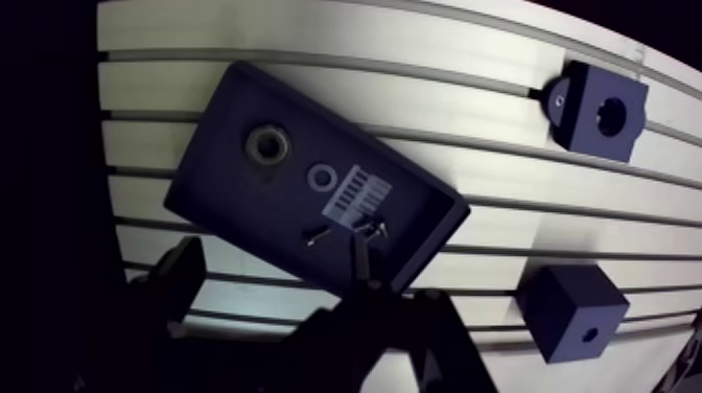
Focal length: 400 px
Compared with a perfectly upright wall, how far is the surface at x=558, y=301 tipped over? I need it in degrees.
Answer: 5 degrees.
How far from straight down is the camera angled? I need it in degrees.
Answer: 25 degrees.
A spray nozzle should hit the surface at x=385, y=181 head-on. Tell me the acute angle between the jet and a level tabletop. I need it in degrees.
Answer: 88 degrees.
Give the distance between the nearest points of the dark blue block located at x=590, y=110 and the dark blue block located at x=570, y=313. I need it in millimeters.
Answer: 123 mm.
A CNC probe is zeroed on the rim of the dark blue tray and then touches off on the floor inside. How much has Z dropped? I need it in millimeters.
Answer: 23 mm.
